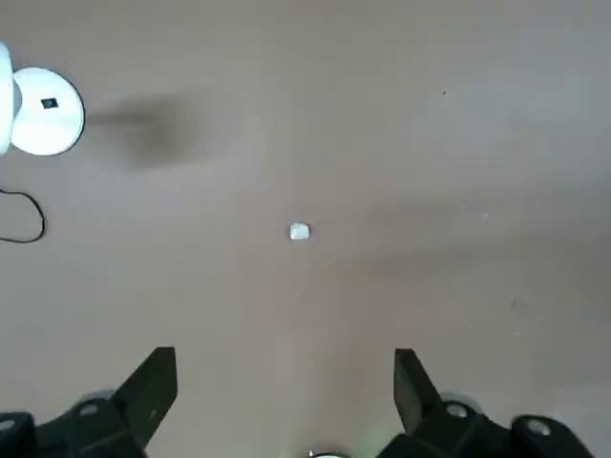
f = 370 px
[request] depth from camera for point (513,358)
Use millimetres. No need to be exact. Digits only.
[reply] 689
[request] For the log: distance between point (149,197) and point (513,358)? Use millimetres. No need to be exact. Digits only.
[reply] 725
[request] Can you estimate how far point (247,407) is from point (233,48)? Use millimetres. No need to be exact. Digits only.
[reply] 642
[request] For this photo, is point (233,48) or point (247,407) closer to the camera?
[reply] point (233,48)
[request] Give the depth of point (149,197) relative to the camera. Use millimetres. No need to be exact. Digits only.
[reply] 638
